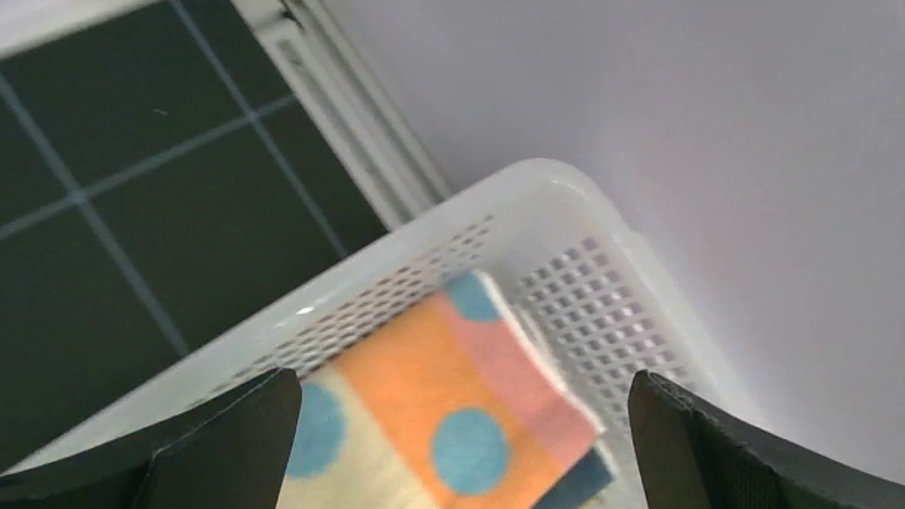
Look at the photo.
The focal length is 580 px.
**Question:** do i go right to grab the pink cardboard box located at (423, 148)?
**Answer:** I can't find the pink cardboard box in this picture.

**Question:** Is the gripper to the left of the folded polka-dot orange-and-cream terry towel located at (395, 485) in the image?
**Answer:** No

